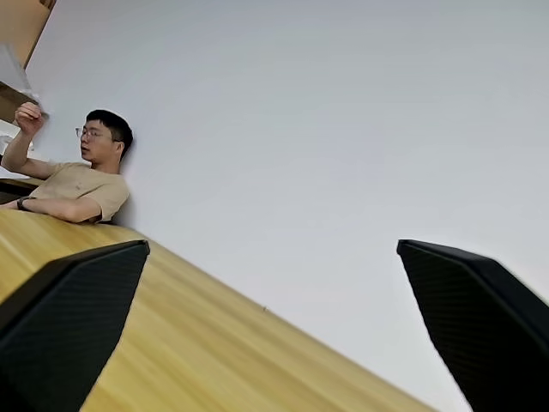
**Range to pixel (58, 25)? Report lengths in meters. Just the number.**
1.431

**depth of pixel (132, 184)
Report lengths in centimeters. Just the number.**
109.3

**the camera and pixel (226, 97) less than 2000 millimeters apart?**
Yep

